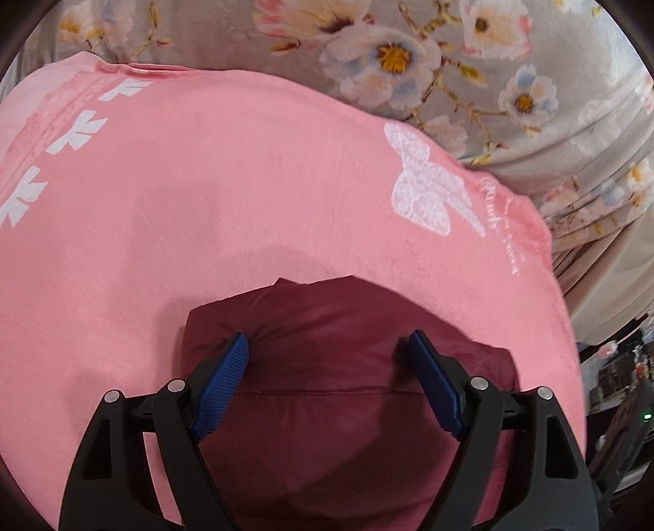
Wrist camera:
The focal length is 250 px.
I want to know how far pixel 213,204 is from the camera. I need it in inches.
about 9 inches
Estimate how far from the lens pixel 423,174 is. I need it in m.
about 0.40 metres
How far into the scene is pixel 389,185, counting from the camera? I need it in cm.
about 34 centimetres
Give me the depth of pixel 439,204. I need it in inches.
about 14 inches
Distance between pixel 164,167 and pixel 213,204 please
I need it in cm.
about 9 centimetres
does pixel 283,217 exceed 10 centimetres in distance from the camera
yep
